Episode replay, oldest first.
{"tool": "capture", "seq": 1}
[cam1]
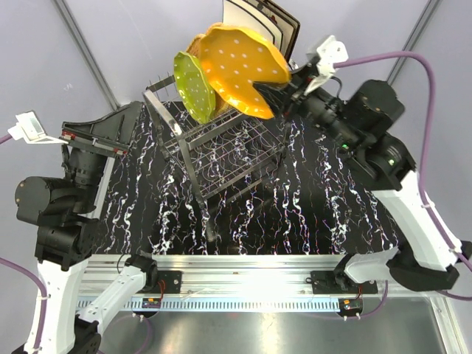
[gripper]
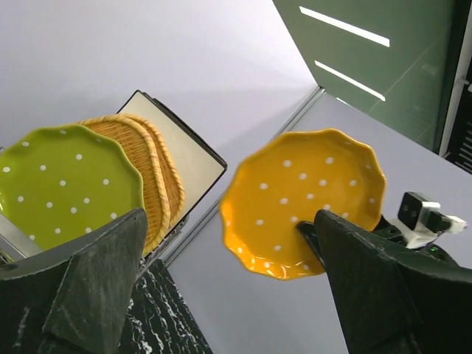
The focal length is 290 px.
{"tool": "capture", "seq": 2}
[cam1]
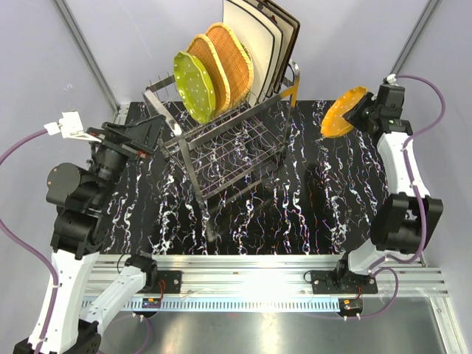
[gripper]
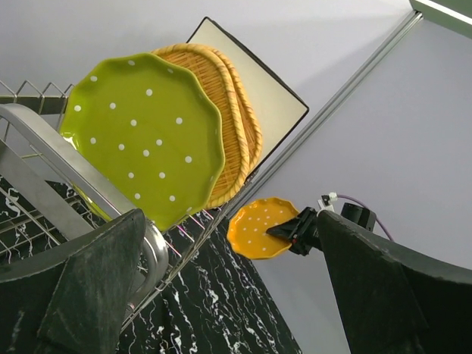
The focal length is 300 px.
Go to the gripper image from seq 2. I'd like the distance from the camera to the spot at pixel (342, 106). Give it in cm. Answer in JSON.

{"answer_cm": 100.9}

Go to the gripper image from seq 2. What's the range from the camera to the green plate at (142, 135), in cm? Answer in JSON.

{"answer_cm": 33.5}

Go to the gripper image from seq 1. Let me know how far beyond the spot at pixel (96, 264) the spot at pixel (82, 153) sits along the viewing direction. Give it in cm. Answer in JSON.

{"answer_cm": 26.5}

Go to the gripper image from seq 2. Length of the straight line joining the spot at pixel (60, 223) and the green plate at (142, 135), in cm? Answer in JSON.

{"answer_cm": 12.9}

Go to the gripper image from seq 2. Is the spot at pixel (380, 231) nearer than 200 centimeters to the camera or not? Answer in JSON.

{"answer": true}

